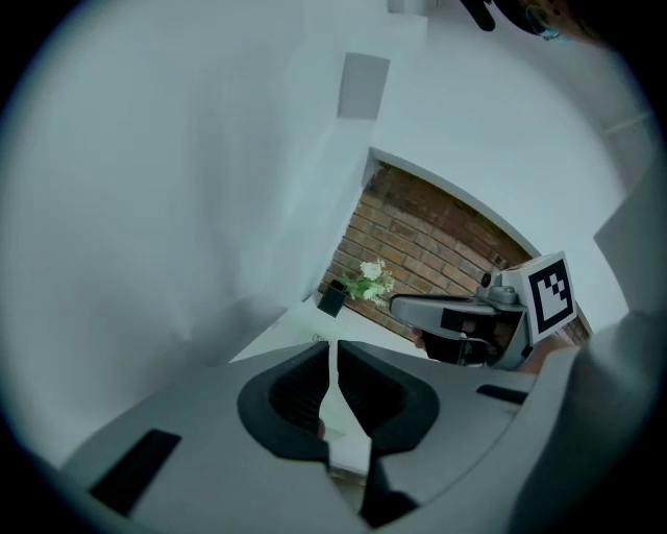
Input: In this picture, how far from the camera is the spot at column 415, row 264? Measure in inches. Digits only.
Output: 27.1
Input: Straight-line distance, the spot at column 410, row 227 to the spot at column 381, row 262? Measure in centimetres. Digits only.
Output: 22.0
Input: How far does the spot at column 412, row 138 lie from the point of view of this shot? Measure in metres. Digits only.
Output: 0.464
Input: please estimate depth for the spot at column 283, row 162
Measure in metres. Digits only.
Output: 0.395
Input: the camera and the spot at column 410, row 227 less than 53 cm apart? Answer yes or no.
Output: no
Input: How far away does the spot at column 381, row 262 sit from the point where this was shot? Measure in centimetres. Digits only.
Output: 64.4
